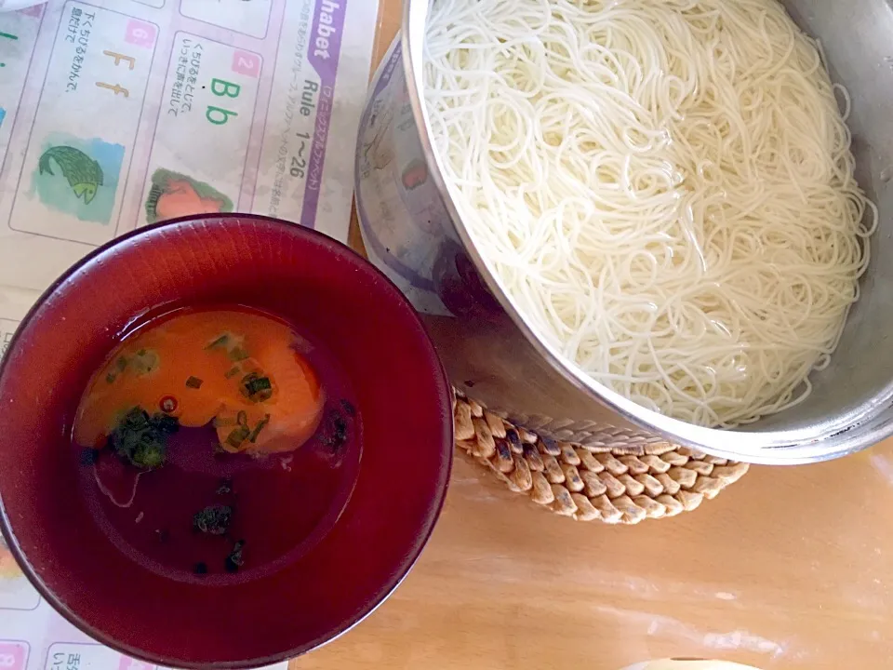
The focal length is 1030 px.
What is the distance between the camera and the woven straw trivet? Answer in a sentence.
I'd say 35.1 cm.
